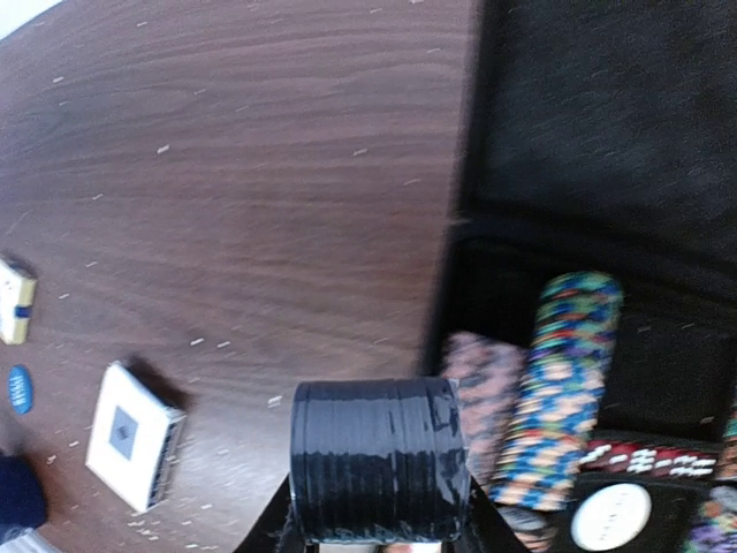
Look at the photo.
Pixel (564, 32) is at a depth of 3.8 in.
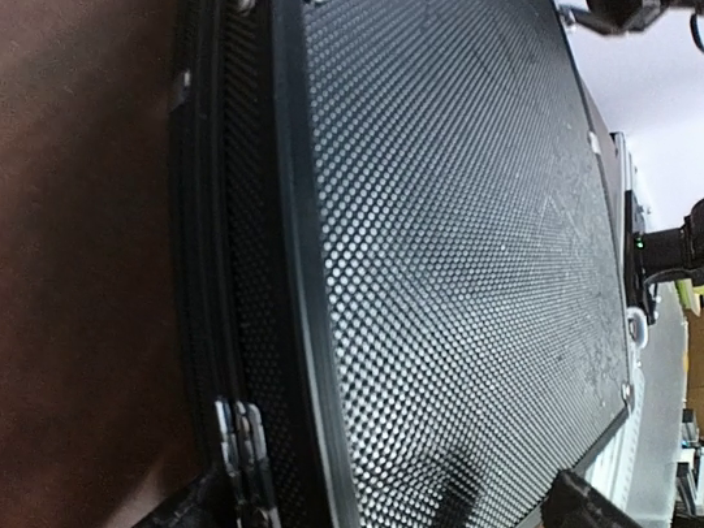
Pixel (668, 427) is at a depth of 20.7 in.
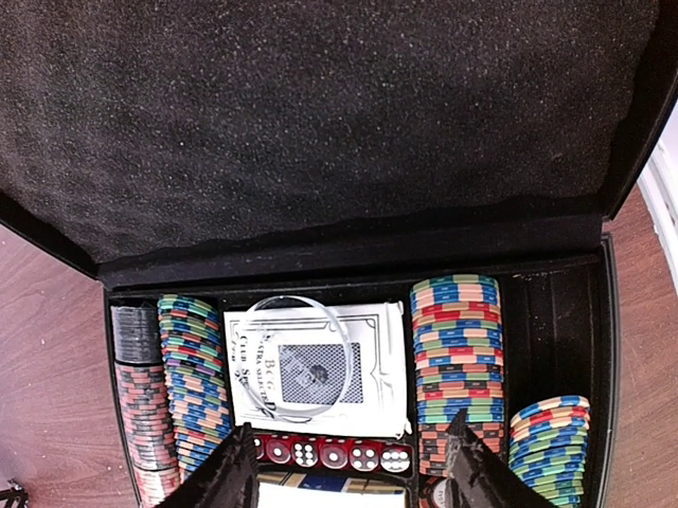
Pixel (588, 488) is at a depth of 4.7 in.
